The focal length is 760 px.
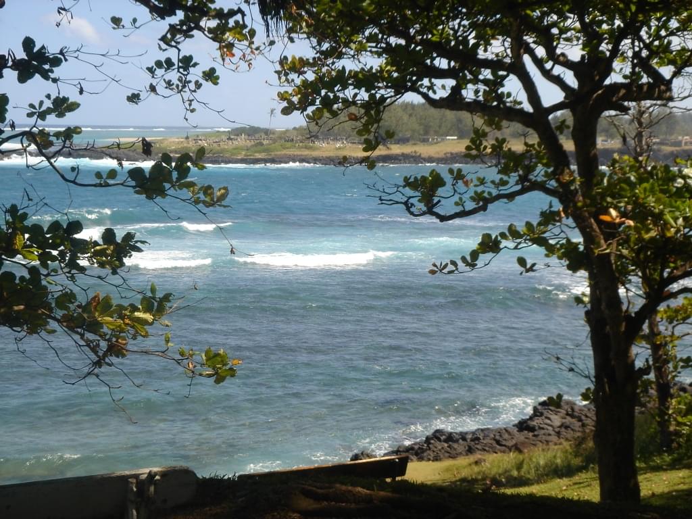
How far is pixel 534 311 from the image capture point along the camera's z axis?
21.2m

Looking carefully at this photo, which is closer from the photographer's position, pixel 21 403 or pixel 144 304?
pixel 144 304

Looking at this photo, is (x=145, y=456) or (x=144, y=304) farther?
(x=145, y=456)

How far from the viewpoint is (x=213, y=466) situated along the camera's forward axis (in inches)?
412

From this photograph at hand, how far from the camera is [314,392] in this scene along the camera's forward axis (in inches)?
544

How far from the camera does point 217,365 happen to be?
4023mm

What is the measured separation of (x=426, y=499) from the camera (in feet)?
13.7

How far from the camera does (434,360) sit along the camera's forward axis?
1614 cm

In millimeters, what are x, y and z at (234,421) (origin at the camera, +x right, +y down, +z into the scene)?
(-1819, 2649, 12391)

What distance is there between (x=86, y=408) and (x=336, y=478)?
30.3ft

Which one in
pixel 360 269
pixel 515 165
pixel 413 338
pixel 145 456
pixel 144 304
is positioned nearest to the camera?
pixel 144 304

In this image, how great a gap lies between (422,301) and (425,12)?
17.0 meters

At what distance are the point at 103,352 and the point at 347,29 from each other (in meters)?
2.99

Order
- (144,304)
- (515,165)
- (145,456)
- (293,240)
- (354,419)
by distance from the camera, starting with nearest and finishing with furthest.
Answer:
(144,304) → (515,165) → (145,456) → (354,419) → (293,240)

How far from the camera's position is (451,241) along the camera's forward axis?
3562cm

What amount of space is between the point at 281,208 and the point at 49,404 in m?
37.8

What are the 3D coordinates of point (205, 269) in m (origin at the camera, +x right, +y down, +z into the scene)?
(-4.88, 0.36, 26.38)

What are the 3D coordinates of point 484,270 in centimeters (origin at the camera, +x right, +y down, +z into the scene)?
(496, 40, 2702)

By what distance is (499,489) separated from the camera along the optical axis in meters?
8.89

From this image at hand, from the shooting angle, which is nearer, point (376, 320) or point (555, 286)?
point (376, 320)

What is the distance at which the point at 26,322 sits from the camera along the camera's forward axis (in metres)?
3.79

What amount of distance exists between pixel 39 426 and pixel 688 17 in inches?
416

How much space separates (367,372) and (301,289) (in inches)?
333
